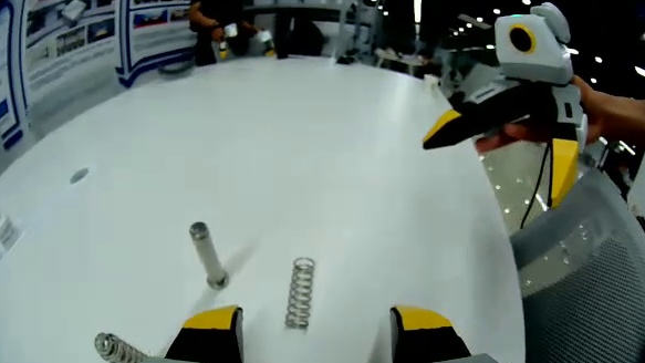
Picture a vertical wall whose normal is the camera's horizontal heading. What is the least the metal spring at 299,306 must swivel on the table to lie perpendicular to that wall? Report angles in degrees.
approx. 3 degrees

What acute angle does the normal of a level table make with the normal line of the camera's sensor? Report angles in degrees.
approx. 55 degrees

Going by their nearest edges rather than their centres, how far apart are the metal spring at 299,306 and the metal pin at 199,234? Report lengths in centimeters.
approx. 4.6 centimeters

